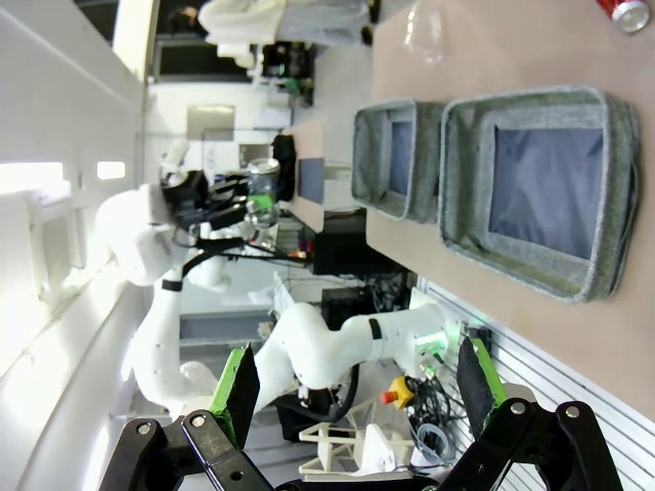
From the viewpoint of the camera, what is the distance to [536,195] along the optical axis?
44.2cm

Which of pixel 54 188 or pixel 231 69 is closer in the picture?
pixel 54 188

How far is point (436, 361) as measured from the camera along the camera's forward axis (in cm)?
88.8

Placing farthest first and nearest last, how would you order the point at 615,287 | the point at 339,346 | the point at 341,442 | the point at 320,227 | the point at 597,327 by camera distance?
the point at 341,442 → the point at 320,227 → the point at 339,346 → the point at 597,327 → the point at 615,287

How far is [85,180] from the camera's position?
304.0 centimetres

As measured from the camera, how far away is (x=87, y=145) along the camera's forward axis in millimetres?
3032

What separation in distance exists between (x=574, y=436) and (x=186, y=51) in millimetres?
6605

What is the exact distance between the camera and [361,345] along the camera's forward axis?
844 millimetres

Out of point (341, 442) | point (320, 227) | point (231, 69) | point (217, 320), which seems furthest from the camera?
point (231, 69)

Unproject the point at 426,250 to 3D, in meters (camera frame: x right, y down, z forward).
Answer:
(0.205, -0.010, 0.742)

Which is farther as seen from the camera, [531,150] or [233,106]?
[233,106]

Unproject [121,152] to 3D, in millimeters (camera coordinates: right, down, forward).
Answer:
(-2612, -1312, 4220)

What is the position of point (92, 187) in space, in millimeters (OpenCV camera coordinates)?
(-2325, -676, 3228)

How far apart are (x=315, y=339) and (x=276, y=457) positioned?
3.530 meters

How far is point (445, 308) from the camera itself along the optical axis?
2.999ft

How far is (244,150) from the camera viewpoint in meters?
6.119

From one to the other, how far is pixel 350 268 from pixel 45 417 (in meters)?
2.179

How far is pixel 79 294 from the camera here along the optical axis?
278.4 centimetres

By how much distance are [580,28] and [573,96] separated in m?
0.121

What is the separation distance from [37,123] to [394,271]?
265.7 cm

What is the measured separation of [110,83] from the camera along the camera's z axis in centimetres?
346.2

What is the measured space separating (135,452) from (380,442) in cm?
109.8

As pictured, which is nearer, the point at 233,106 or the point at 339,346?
the point at 339,346
